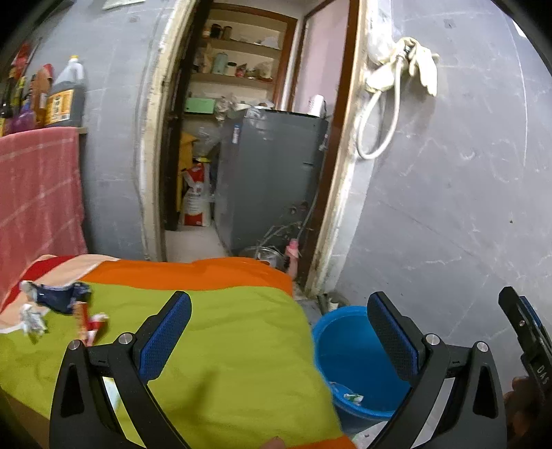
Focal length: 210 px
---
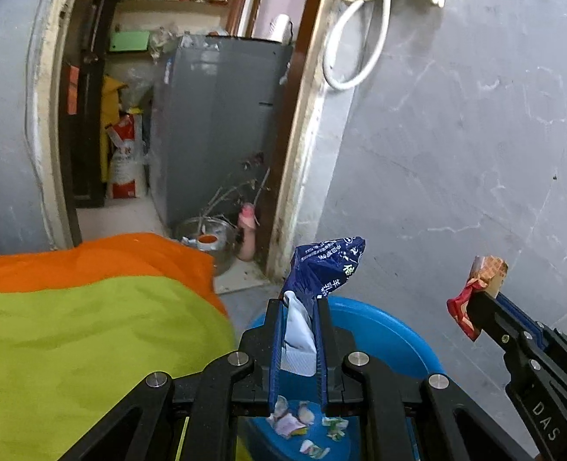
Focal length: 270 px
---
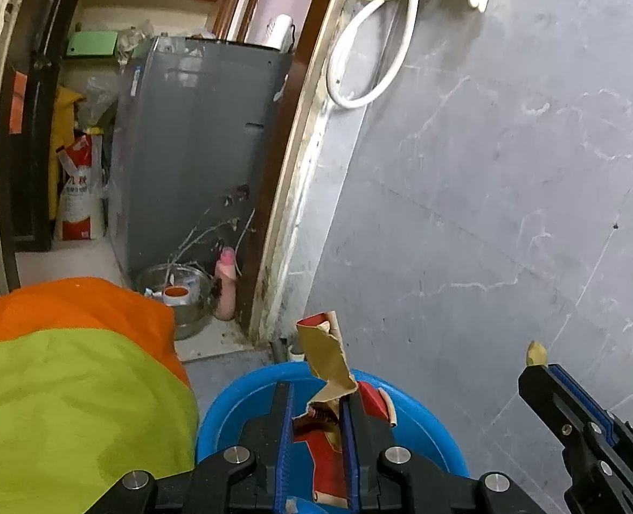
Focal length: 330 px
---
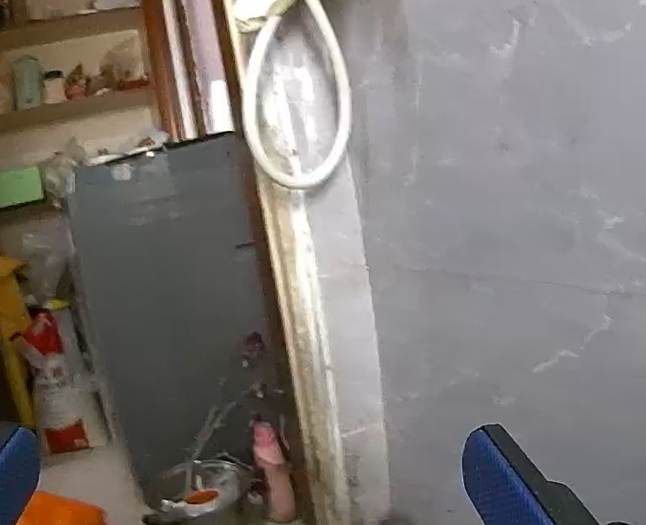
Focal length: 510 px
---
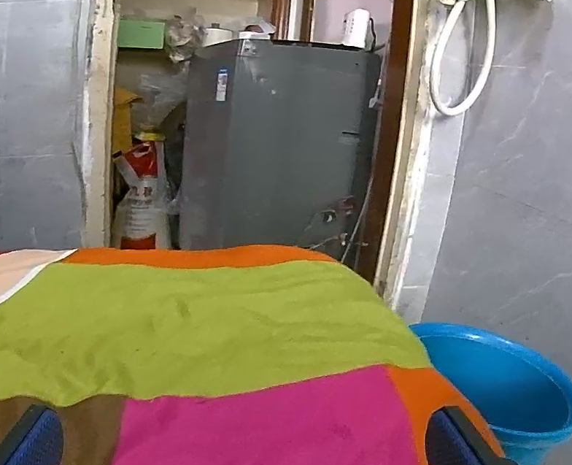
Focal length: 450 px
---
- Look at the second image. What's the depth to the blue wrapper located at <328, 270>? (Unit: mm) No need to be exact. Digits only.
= 184
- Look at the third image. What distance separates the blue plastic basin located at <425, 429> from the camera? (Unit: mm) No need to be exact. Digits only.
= 327
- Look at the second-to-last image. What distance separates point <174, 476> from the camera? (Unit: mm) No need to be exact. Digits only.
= 1039
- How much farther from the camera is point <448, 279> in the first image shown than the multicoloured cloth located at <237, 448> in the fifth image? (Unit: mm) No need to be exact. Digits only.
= 264
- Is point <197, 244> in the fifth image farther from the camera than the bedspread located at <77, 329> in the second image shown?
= yes
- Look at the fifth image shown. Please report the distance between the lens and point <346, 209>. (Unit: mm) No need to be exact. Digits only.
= 1381
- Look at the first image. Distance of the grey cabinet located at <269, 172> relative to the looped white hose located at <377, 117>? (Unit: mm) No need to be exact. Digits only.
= 607
